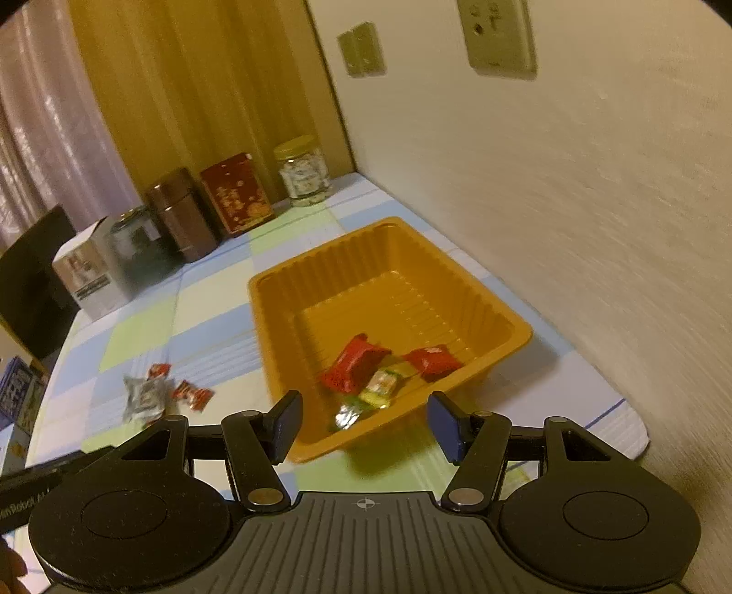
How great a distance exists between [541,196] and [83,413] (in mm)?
700

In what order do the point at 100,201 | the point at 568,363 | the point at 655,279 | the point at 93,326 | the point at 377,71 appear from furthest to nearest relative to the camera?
the point at 100,201, the point at 93,326, the point at 377,71, the point at 568,363, the point at 655,279

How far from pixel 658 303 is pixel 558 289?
0.392 feet

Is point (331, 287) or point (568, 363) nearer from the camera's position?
point (568, 363)

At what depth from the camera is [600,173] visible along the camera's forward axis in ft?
0.611

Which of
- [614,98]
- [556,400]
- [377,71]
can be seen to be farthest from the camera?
[377,71]

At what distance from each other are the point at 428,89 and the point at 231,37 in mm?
505

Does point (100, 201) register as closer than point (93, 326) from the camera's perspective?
No

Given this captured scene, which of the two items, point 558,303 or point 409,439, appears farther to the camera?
point 558,303

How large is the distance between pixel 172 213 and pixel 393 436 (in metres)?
0.615

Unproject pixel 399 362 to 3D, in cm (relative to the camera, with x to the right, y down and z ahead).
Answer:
(3.6, 4.6, 34.6)

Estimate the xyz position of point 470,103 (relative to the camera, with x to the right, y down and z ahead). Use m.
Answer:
(0.108, -0.216, 0.286)

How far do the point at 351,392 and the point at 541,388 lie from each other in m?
0.180

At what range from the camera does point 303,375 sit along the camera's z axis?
1.130ft

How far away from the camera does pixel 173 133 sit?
0.583 metres

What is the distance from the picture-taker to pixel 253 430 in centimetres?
9.2

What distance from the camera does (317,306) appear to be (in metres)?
0.445

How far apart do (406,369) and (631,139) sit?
28.3 cm

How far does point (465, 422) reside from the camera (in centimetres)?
9.6

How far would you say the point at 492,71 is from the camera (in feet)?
0.755

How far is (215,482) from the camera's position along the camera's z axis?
11.43 inches

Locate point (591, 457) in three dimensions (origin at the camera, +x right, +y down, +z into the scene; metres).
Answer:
(0.058, 0.036, 0.068)

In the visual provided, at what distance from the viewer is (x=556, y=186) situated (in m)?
0.239
